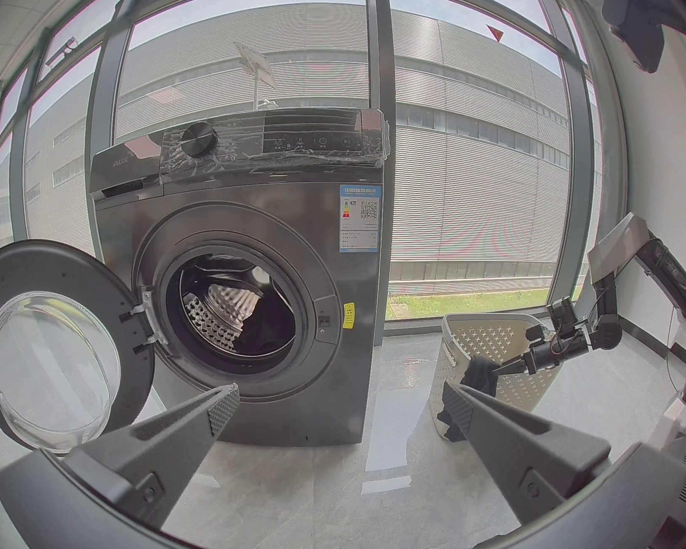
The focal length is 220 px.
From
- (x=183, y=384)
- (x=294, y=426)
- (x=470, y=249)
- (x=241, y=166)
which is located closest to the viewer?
(x=241, y=166)

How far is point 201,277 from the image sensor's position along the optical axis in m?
0.461

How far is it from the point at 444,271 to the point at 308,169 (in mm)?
1008

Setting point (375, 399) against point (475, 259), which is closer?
point (375, 399)

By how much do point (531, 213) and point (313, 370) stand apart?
147.7cm

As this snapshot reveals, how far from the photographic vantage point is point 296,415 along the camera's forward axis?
0.487 meters

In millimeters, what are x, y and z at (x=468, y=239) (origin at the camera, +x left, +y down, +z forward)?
(-664, -184, 1056)

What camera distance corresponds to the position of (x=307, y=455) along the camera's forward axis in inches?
20.83

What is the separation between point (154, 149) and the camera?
0.269 m

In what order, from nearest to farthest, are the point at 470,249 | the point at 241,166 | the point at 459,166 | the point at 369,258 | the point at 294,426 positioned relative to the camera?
1. the point at 241,166
2. the point at 369,258
3. the point at 294,426
4. the point at 459,166
5. the point at 470,249

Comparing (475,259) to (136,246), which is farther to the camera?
(475,259)

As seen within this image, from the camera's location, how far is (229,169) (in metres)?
0.297

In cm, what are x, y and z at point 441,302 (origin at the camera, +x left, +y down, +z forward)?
(-56.5, 16.0, 117.7)

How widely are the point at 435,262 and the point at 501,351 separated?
1.790ft

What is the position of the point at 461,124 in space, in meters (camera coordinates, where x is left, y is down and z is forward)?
(-0.578, -0.728, 0.856)

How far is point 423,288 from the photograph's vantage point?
113.1 centimetres

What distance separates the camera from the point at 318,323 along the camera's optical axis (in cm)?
41.3

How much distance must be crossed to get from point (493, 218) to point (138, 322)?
4.856 feet

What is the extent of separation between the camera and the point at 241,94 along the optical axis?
0.744 meters

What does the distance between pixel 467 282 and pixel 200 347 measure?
50.42 inches

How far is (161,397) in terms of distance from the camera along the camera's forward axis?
0.447 metres

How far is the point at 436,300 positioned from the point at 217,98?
1.509 m
